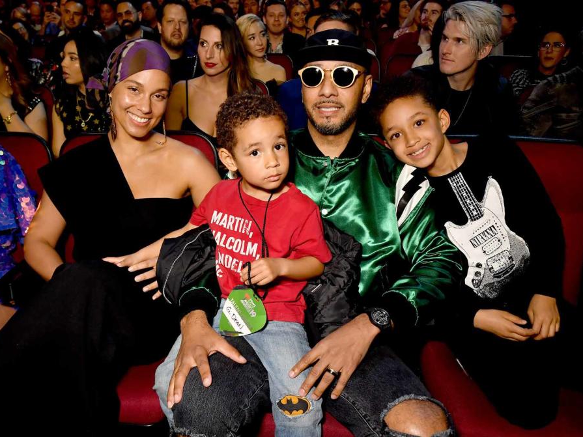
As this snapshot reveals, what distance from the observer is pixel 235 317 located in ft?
5.14

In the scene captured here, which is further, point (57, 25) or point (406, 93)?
point (57, 25)

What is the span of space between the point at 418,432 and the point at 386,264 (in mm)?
708

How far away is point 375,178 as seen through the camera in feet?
6.38

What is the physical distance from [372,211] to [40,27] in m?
10.7

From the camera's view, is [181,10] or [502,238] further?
[181,10]

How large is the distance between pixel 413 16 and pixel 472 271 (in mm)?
5286

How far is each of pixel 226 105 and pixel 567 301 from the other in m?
1.61

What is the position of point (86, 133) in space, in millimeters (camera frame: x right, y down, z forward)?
(-1044, -434, 2302)

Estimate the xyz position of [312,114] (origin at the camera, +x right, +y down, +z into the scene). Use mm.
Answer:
(92, -461, 2017)

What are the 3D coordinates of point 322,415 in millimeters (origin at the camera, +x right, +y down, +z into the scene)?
(101, 636, 1470)

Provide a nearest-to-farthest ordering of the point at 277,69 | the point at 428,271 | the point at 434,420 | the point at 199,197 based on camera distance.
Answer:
the point at 434,420, the point at 428,271, the point at 199,197, the point at 277,69

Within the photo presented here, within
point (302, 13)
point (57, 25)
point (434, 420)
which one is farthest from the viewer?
point (57, 25)

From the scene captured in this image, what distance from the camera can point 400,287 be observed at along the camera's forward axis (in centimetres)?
169

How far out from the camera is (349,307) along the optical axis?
1.71 metres

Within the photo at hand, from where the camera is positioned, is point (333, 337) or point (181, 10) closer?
point (333, 337)

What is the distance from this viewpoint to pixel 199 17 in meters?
6.22

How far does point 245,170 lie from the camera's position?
1.70 meters

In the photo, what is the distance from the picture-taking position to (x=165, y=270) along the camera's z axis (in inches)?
66.9

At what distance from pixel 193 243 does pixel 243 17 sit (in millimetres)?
3529

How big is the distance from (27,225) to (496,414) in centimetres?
206

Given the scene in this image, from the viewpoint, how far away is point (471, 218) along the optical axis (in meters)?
1.77

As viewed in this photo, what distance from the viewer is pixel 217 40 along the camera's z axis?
136 inches
